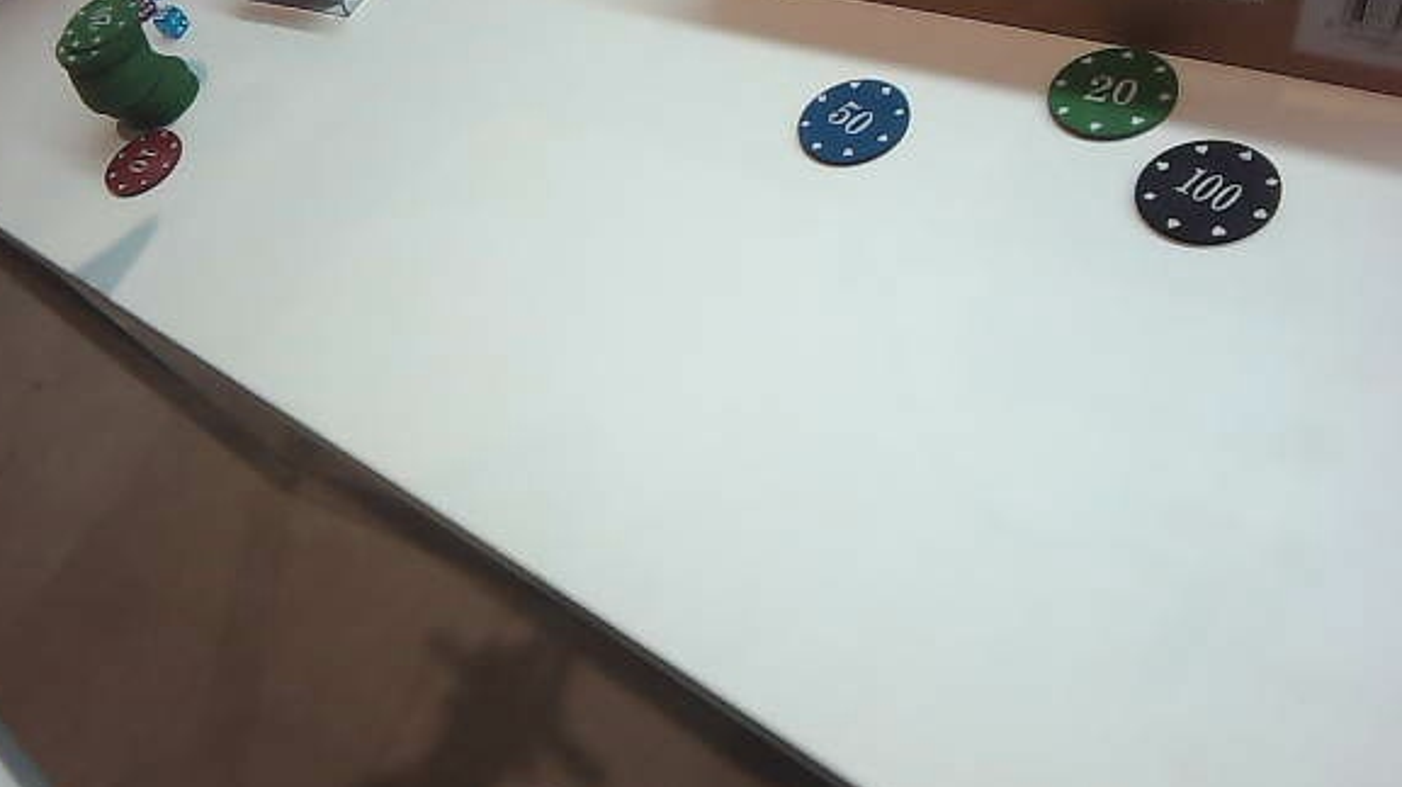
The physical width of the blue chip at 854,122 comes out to 1.5 inches.
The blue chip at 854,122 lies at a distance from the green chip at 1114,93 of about 3.3 inches.
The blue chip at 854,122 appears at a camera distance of 15.1 inches.
